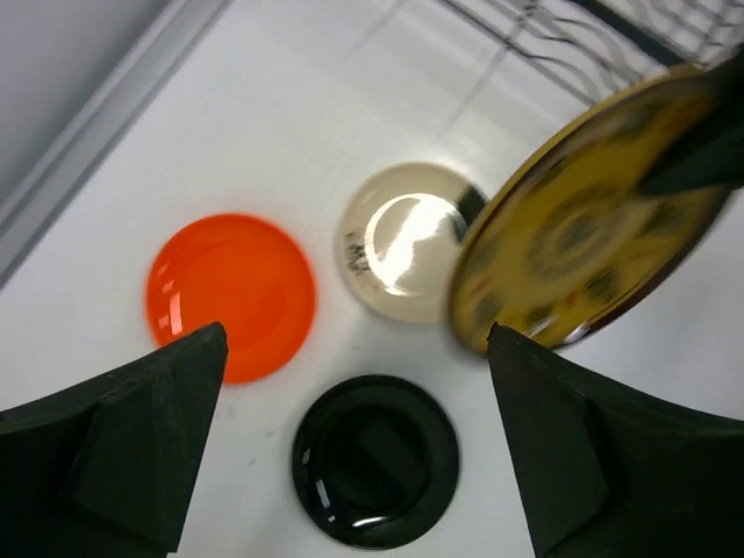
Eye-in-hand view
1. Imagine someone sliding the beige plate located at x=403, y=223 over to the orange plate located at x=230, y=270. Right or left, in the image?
Left
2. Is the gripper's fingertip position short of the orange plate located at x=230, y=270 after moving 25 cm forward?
No
